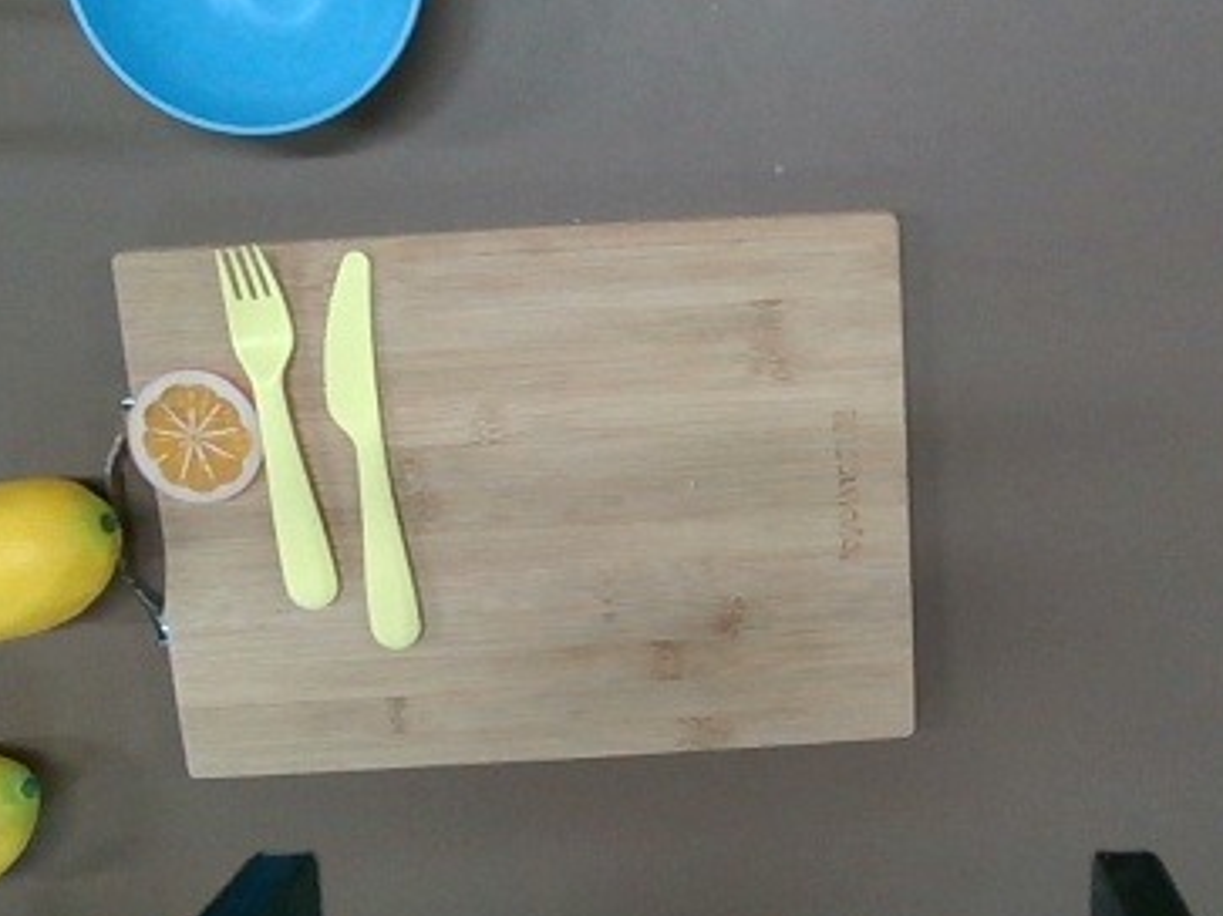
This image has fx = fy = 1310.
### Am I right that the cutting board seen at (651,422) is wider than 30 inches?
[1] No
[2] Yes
1

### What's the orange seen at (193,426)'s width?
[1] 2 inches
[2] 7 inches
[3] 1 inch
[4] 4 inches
1

